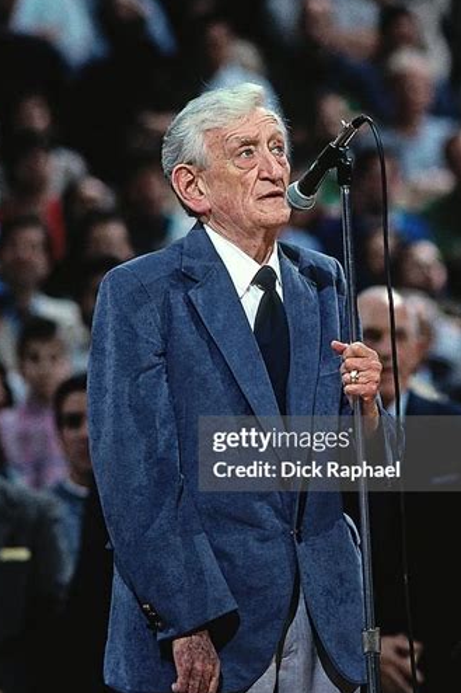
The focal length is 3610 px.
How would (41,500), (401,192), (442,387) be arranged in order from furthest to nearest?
(401,192), (442,387), (41,500)

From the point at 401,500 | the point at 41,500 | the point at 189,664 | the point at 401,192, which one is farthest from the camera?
the point at 401,192

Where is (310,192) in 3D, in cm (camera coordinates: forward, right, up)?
(500, 11, 21)

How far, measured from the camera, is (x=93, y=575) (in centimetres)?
720

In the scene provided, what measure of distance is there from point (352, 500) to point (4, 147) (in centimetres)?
689

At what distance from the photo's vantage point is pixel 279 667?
196 inches

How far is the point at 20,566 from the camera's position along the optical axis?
7.89 meters

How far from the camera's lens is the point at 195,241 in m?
5.21

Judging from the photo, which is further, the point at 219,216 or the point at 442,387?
the point at 442,387

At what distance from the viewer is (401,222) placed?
13.2 metres

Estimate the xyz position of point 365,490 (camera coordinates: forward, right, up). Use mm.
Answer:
(4858, 181, -193)

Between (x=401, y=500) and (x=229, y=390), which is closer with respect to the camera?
(x=229, y=390)

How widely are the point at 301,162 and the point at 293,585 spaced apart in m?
8.25

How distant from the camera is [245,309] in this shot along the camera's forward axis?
5.15 meters

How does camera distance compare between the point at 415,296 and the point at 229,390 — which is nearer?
the point at 229,390

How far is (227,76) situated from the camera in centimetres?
1390

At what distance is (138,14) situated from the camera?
564 inches

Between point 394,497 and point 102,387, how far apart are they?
6.28 feet

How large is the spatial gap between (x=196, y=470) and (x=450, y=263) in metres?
8.45

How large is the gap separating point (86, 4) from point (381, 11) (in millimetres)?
1838

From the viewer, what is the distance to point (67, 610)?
24.2ft

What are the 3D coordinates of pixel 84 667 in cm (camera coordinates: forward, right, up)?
(721, -29, -64)

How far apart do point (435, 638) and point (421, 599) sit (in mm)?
92
